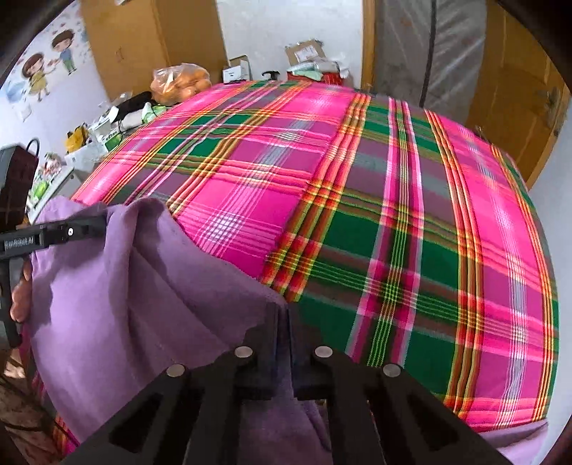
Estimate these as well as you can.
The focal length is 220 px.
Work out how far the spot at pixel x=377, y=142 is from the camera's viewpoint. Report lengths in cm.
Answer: I'd say 22.4 centimetres.
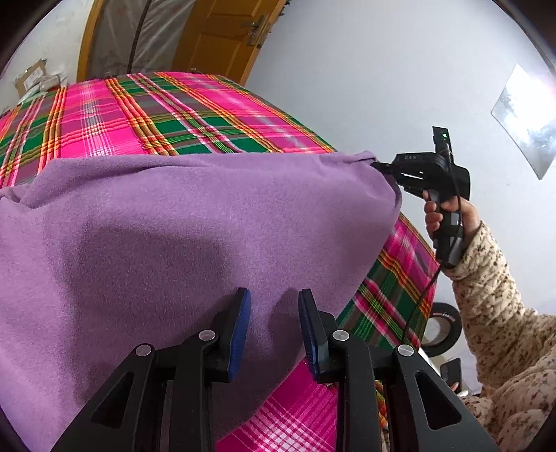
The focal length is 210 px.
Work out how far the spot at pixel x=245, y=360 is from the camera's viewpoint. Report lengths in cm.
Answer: I'd say 10.2 centimetres.
